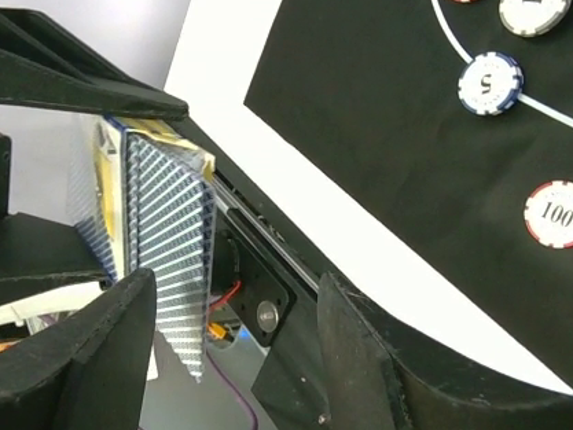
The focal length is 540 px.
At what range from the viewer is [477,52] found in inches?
14.75

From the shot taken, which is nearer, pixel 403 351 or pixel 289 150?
pixel 403 351

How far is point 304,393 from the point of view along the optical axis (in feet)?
1.625

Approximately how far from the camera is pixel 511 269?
357 millimetres

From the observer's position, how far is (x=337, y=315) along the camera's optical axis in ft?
0.398

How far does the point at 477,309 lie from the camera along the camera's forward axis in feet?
1.229

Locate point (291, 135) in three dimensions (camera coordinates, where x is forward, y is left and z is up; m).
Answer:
(0.513, -0.005, 0.075)

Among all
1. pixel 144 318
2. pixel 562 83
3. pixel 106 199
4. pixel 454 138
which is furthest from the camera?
pixel 454 138

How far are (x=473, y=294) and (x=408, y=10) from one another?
0.216 metres

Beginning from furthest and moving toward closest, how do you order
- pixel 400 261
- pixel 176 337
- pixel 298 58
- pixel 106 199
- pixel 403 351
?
pixel 298 58
pixel 400 261
pixel 106 199
pixel 176 337
pixel 403 351

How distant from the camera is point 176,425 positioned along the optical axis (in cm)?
66.1

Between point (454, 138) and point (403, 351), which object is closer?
point (403, 351)

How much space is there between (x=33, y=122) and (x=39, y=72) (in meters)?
0.559

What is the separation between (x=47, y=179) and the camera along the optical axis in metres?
0.726

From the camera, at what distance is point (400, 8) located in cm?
42.2

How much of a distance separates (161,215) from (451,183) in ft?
0.898

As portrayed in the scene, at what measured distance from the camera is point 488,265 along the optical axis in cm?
36.9

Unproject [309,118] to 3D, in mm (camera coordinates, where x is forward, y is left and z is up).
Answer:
(496, -21, 87)

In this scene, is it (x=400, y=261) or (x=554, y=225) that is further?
(x=400, y=261)

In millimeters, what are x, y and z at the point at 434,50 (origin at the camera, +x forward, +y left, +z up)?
(399, -107, 120)

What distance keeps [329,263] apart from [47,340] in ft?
1.296

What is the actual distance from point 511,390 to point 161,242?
11.8 centimetres

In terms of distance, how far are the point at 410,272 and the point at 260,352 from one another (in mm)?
200
